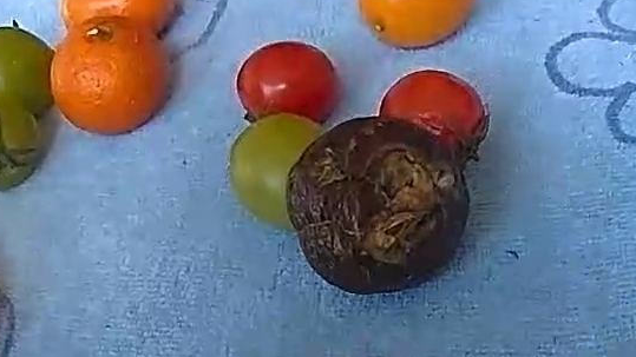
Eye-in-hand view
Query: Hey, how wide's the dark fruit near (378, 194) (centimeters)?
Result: ~3.9 cm
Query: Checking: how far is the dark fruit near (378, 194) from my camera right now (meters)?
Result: ~0.151 m
